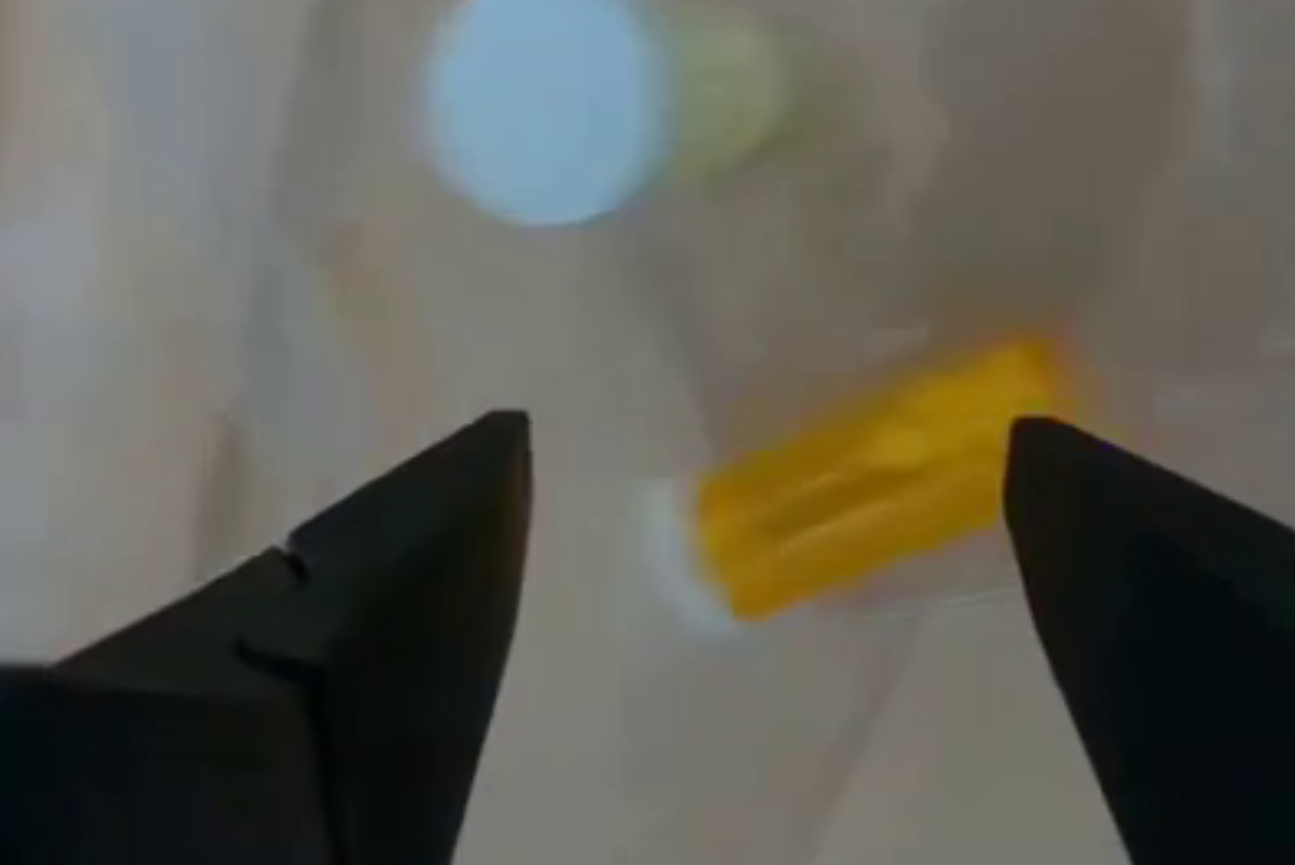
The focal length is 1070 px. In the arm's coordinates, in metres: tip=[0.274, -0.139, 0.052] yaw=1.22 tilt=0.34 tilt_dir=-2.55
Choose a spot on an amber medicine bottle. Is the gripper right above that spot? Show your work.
Amber medicine bottle: pixel (862, 478)
Spot straight below the gripper: (865, 348)
Offset right in the picture ≈ 0.002 m
Offset up in the picture ≈ -0.016 m
Picture right, in the arm's axes = (cos(yaw), sin(yaw)) = (cos(1.22), sin(1.22)) = (0.344, 0.939)
Picture up, in the arm's axes = (-sin(yaw), cos(yaw)) = (-0.939, 0.344)
Move = offset right * picture right + offset up * picture up = 0.002 * (0.344, 0.939) + (-0.016) * (-0.939, 0.344) = (0.016, -0.004) m
Target = tip + move = (0.274, -0.139) + (0.016, -0.004) = (0.290, -0.143) m
Length of the move = sqrt(0.016^2 + (-0.004)^2) = 0.016 m
Lined up (within 0.02 m)? 0.016 < 0.02, so yes
